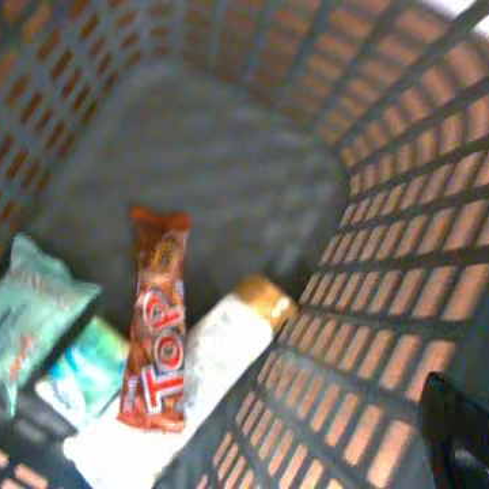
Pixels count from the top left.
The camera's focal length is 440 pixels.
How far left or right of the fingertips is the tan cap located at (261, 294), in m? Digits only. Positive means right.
0.043
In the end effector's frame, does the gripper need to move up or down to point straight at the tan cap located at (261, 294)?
down
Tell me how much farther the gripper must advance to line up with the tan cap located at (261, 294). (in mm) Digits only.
218
